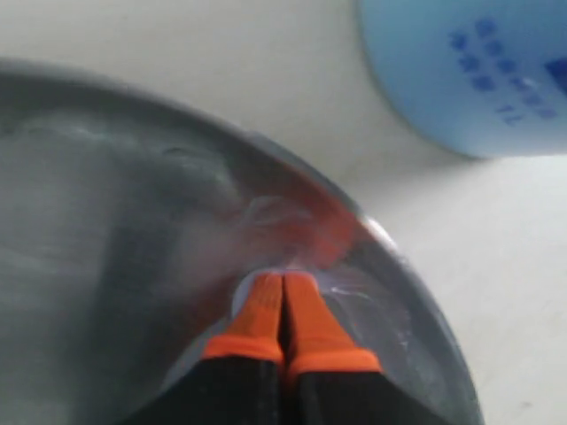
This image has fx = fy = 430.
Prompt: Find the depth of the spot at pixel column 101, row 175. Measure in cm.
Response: From where the picture was taken, the spot at pixel column 101, row 175 is about 11.0 cm away.

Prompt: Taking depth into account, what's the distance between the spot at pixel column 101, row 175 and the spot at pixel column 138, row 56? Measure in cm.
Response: The real-world distance between the spot at pixel column 101, row 175 and the spot at pixel column 138, row 56 is approximately 3.3 cm.

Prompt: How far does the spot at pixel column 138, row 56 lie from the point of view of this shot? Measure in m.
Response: In this image, the depth of the spot at pixel column 138, row 56 is roughly 0.116 m.

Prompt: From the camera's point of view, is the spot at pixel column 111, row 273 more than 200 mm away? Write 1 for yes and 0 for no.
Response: 0

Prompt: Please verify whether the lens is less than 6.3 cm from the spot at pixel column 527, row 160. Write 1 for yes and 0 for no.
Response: 0

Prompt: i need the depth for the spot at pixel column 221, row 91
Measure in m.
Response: From where the picture was taken, the spot at pixel column 221, row 91 is about 0.122 m away.

